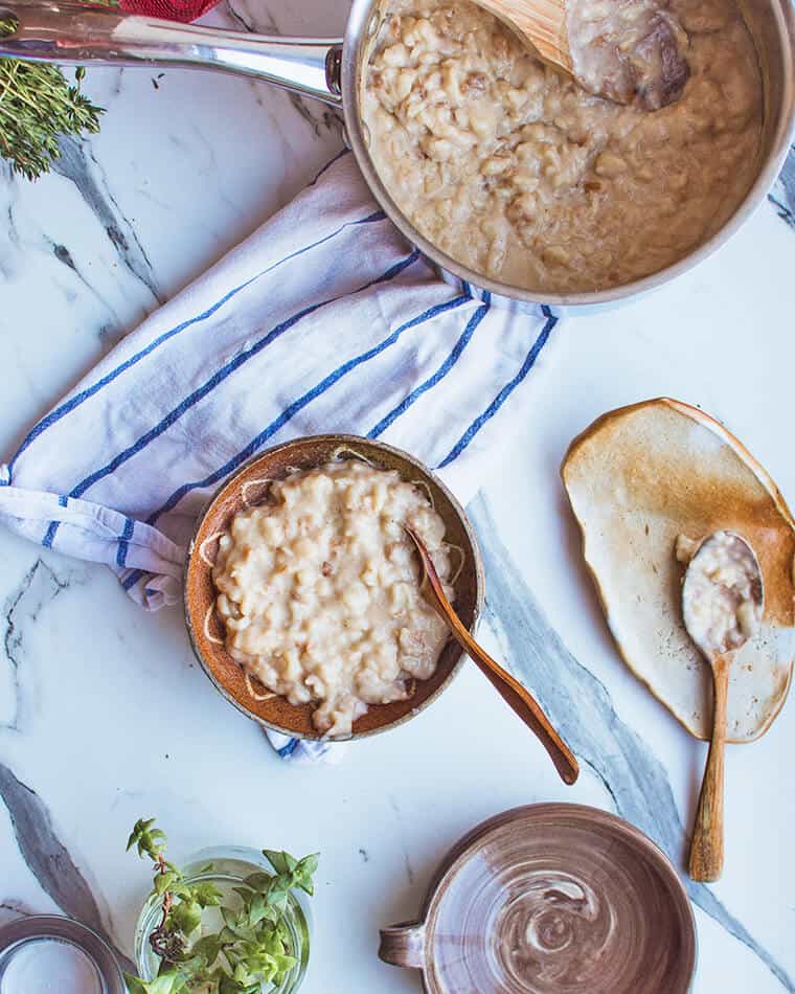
The real width of the bowl rim near (339,443) is roughly 5.7 in.
The bowl rim near (339,443) is at a depth of 35.8 in.
